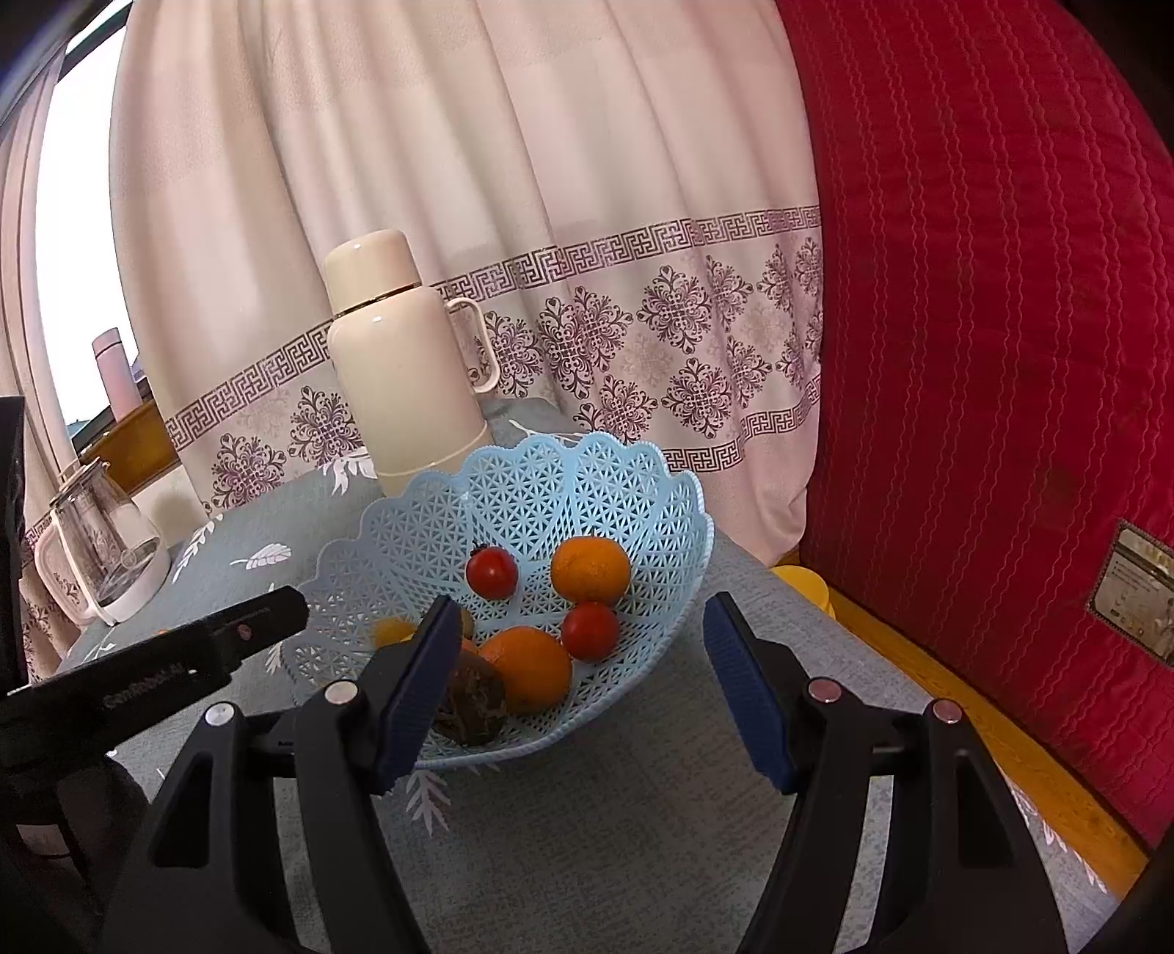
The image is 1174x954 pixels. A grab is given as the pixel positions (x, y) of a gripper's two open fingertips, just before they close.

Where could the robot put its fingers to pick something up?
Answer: [[458, 605], [538, 568]]

